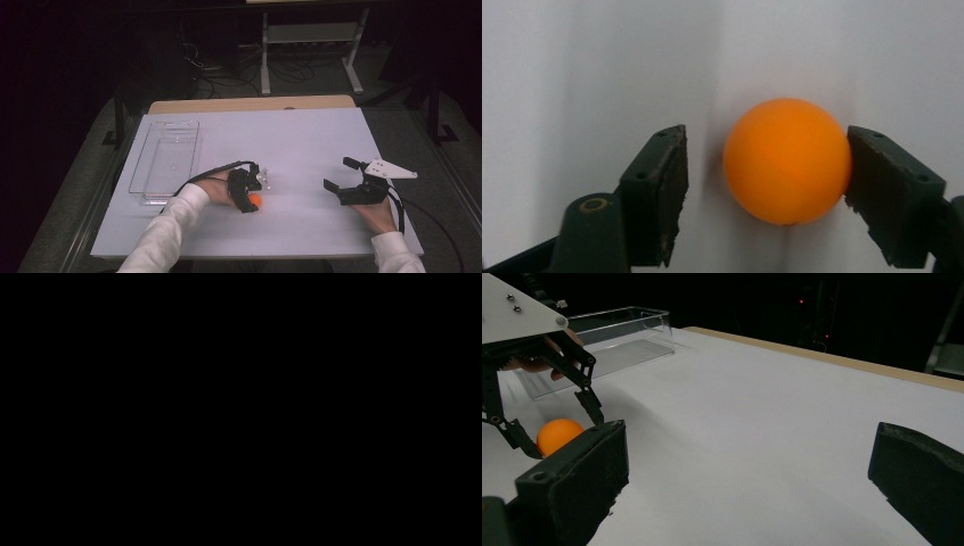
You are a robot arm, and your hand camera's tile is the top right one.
the orange ball at column 786, row 161 camera range: 8.5cm
the spot at pixel column 823, row 126-to-spot at pixel column 491, row 220 depth gap: 5.1cm
depth diff the spot at pixel column 484, row 92 - the spot at pixel column 892, row 185: 6.9cm
estimated depth of the spot at pixel column 645, row 42: 12.9cm
the spot at pixel column 670, row 28 depth estimate: 12.7cm
depth of the spot at pixel column 622, row 160: 13.1cm
the spot at pixel column 484, row 92 ↔ the orange ball at column 786, row 161 distance: 13.7cm
